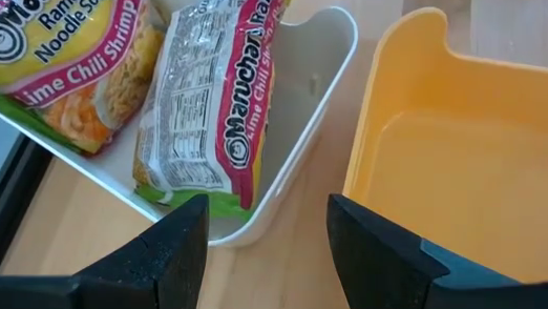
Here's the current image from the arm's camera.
How would the gripper need to translate, in its own coordinates, for its tips to touch the white tray at 306,76, in m? Round it. Answer in a sentence.
Seen from the gripper's frame, the fingertips reach the white tray at 306,76 by moving 0.04 metres right, 0.02 metres up and 0.15 metres forward.
Does the packet at 50,55 lie on the left-hand or right-hand side of the gripper? Answer in a sentence.
In the photo, the packet at 50,55 is found to the left of the gripper.
Tell me the sideways distance I'd have to cover to line up with the orange tray at 459,163. Give it in m. Round it. Answer in a sentence.
The horizontal offset in the image from the tool tip to the orange tray at 459,163 is 0.13 metres right.
remaining gripper advance to the orange tray at 459,163, in m? Round it. Answer in a sentence.
The forward offset of the orange tray at 459,163 from the gripper's fingertips along the tool axis is 0.09 metres.
How far away along the pointing direction is the packet at 50,55 from the gripper fingertips, in m? Round it. Answer in a sentence.
Along the tool axis, the packet at 50,55 sits beyond the tool tip by 0.10 metres.
